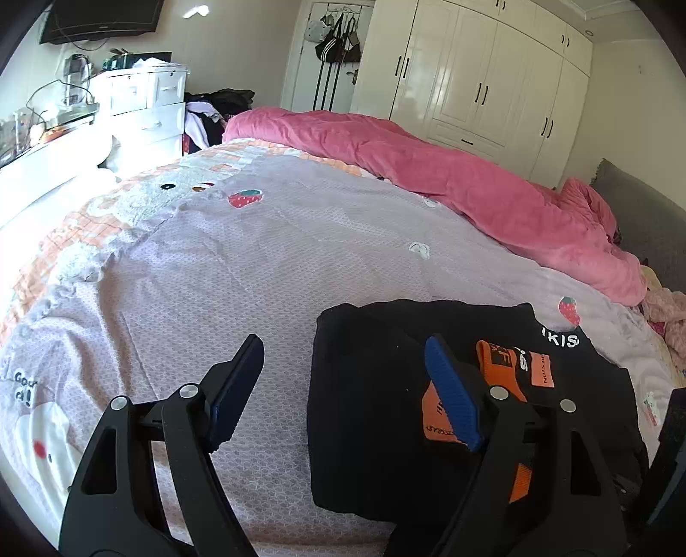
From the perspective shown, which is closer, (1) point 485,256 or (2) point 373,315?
(2) point 373,315

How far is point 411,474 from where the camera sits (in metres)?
0.112

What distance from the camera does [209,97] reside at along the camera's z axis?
1422 mm

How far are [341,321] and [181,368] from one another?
0.131 m

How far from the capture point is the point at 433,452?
0.124 meters

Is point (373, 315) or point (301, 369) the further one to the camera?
point (373, 315)

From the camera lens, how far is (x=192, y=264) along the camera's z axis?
0.825ft

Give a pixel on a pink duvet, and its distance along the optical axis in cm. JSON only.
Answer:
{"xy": [472, 184], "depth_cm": 52.2}

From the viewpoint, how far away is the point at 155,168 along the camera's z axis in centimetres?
47.0

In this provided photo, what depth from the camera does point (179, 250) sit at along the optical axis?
26.2 centimetres

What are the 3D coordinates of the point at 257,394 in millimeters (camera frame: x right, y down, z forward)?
(-60, 86, 166)

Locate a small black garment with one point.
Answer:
[377,429]

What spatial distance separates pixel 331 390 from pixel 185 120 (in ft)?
5.363

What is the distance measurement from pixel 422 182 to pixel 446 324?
16.57 inches

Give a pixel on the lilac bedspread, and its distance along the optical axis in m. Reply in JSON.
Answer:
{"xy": [257, 266], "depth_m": 0.270}

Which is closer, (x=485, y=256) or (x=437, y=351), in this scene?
(x=437, y=351)

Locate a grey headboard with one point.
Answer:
[635,214]

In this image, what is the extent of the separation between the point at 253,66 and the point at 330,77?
98.8 centimetres

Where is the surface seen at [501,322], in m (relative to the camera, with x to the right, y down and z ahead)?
(0.188, 0.058, 0.267)

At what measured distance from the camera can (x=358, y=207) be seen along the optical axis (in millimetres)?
423

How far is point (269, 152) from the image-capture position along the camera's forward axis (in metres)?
0.624
